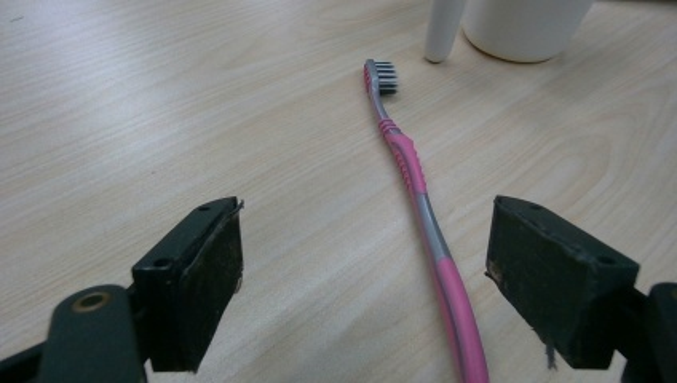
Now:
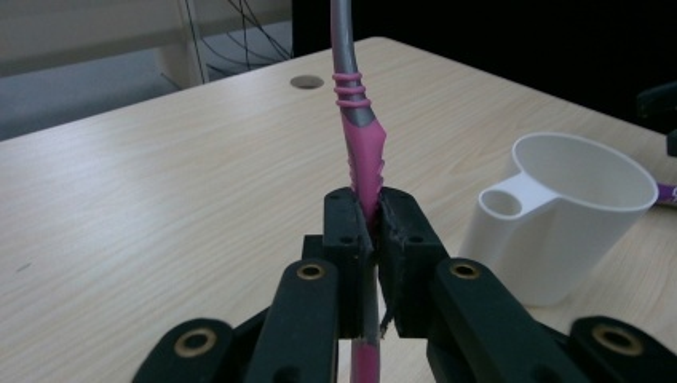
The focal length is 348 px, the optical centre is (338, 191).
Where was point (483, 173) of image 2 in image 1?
out of view
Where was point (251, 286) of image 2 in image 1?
[231, 39]
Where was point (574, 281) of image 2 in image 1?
[566, 22]
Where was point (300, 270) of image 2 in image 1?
on the gripper
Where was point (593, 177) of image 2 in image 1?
out of view
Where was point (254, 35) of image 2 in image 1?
out of view
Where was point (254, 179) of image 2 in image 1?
out of view
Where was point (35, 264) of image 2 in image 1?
[26, 16]
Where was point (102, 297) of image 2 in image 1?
[89, 40]
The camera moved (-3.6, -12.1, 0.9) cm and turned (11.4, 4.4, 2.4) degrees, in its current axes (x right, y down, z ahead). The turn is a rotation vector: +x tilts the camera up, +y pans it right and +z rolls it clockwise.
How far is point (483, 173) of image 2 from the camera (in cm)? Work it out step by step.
Same point in image 1: out of view, so can't triangulate
Depth ≈ 35.6 cm
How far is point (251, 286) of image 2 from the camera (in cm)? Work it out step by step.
Same point in image 1: (231, 39)
Lens distortion: small
With the camera's turn undone = (231, 39) rotated by (-11.4, -4.4, -2.4) degrees = (204, 118)
Disparity in y = 118 − 286 = -168 px
Pixels from centre = 118 − 191 = -73 px
Depth = (focal length × move down − pixels from centre × move ahead) ÷ disparity = (348 × (-12.1) − (-73) × 0.9) ÷ (-168) = (-4210.8 − (-65.7)) ÷ (-168) = -4145.1 ÷ (-168) = 24.7 cm
